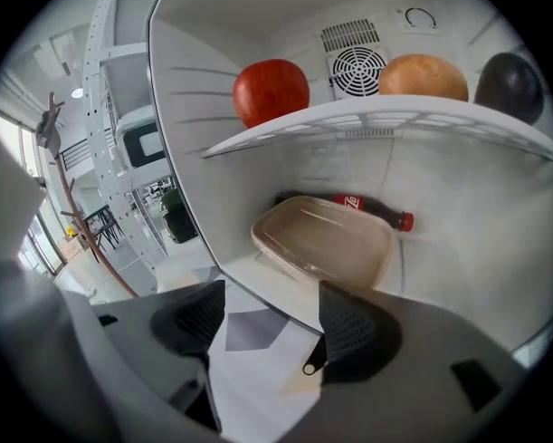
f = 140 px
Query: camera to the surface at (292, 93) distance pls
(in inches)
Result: 3.5 inches
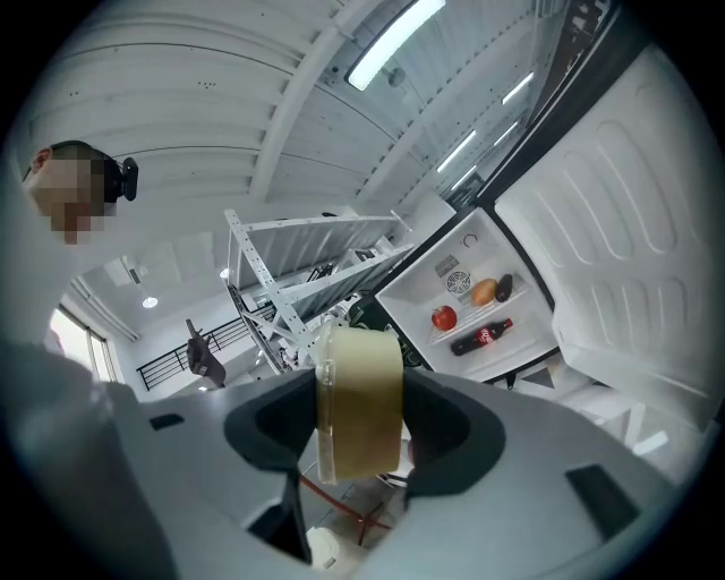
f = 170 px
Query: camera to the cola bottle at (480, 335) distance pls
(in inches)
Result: 20.7 inches
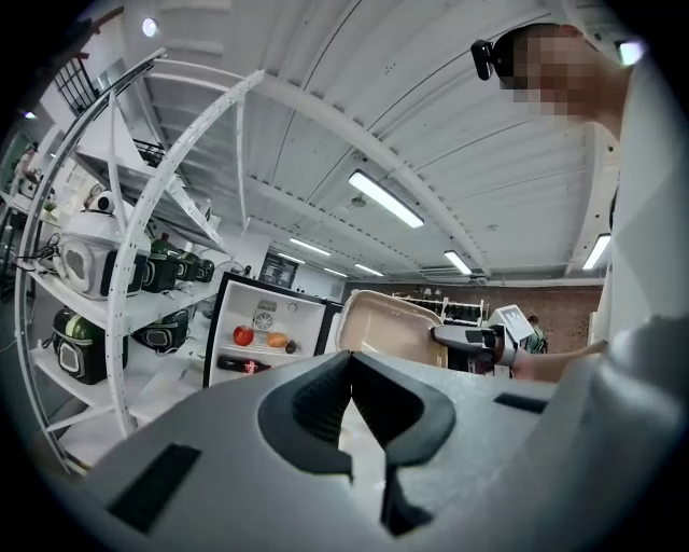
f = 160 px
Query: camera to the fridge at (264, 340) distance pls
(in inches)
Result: 26.0 inches
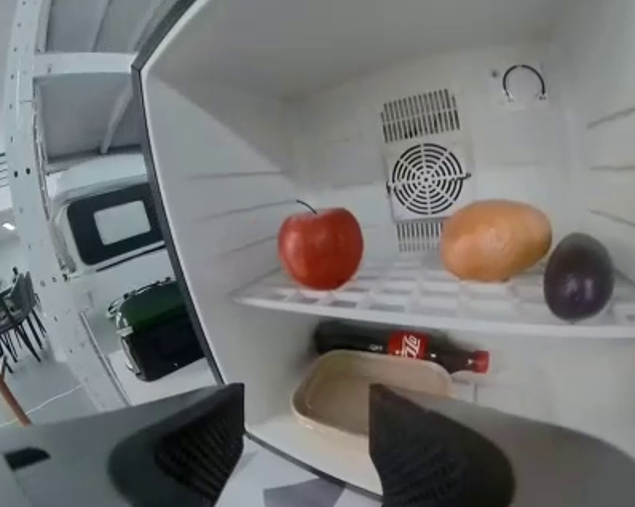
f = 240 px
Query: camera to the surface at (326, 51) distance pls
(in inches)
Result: 7.8 inches
